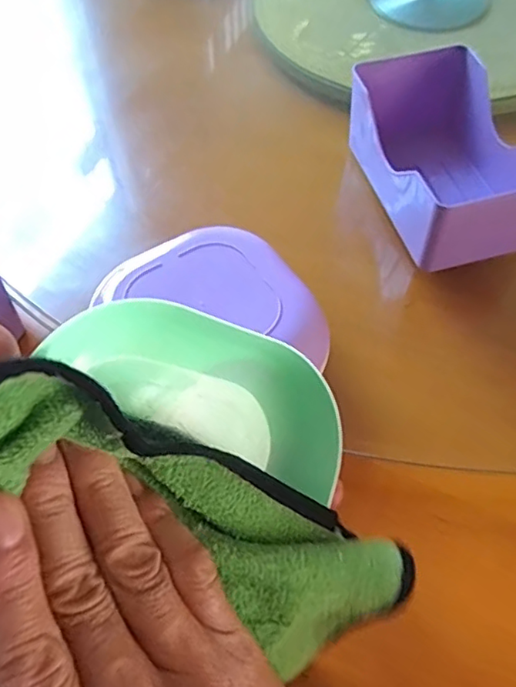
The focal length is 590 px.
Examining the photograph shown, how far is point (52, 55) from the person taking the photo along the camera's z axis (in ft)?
5.211

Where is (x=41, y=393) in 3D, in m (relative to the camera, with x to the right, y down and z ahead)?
(-0.065, 0.015, 0.175)

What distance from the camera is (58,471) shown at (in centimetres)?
18.8

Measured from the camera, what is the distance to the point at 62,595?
174mm

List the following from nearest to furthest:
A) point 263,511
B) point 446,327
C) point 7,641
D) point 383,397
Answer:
point 7,641, point 263,511, point 383,397, point 446,327

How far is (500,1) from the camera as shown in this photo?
0.580 meters

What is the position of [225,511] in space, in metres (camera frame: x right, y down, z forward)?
(-0.012, 0.064, 0.218)

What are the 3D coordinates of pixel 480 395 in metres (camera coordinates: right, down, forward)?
(0.142, 0.034, 0.373)

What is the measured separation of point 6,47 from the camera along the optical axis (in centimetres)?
149.3

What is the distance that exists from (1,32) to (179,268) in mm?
1434

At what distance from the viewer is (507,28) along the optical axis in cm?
55.5

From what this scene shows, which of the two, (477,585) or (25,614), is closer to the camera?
(25,614)

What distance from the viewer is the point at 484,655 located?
29.5cm

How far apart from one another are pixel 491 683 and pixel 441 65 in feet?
1.293

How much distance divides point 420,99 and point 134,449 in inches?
14.17

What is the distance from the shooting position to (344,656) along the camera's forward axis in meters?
0.292

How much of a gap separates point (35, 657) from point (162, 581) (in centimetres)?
4.3

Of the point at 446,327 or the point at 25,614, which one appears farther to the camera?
the point at 446,327

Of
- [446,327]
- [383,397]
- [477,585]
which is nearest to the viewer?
[477,585]

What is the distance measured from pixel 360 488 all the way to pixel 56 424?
0.703 feet

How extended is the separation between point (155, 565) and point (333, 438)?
0.288 feet

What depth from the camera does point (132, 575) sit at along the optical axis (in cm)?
18.4

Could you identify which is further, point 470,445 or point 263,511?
point 470,445
